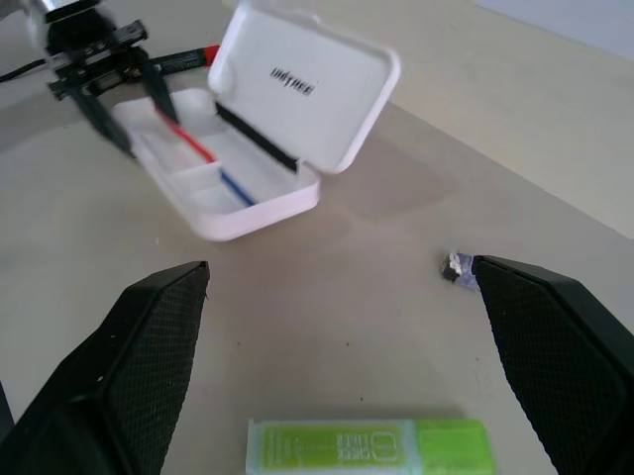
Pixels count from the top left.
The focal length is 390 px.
Operator: The point at x=535, y=191 is how far from the camera in m? No need to be exact. Number only.
Robot: 0.33
Operator: Is the point at x=184, y=284 in excess of 0.03 m from the lens? Return a boolean.
Robot: true
Operator: From where this photo was taken, how far away is the point at x=316, y=110 in m? No need to be exact. Number only.
Robot: 0.27
Operator: Tell me how far into the scene the point at x=212, y=163 sits, measured from the camera. In m, please. No need to be exact. Number only.
Robot: 0.29
Operator: Which of the point at x=615, y=458 or the point at x=240, y=101 is the shorter distance from the camera?
Robot: point at x=615, y=458
Operator: Compute the norm of the vector from the point at x=212, y=163 to the point at x=621, y=234. In m, please. No need to be exact. Number only.
Robot: 0.32
